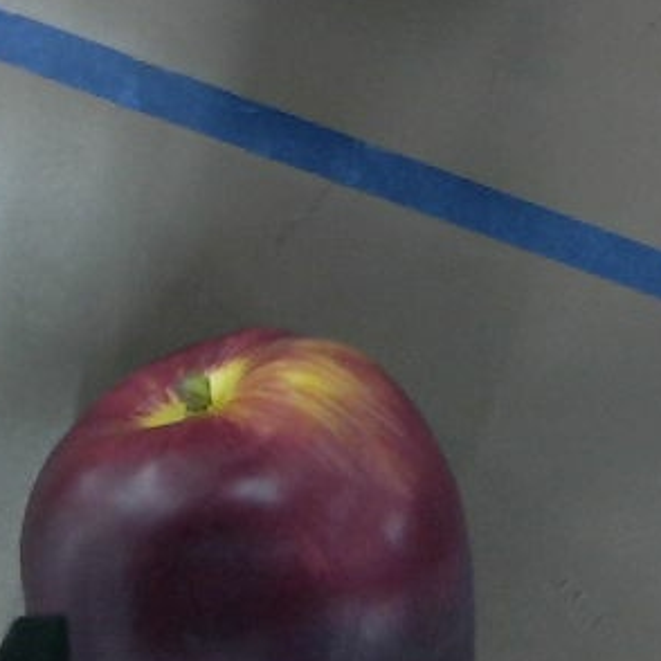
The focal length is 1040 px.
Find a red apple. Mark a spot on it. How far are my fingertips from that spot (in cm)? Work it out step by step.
Where the fingertips would meet: at (381, 634), depth ≈ 16.0 cm
Red apple: at (246, 542), depth ≈ 15.6 cm
Ahead = object depth − fingertip depth = 15.6 − 16.0 = -0.4 cm
Right of the fingertips ≈ -2.1 cm
Down from the fingertips ≈ -1.5 cm
Straight-line distance = √(ahead² + right² + down²) = √((-0.4)² + (-2.1)² + (-1.5)²) = 2.6 cm
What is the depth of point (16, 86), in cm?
19.7
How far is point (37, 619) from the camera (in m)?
0.144
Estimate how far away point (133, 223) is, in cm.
20.3
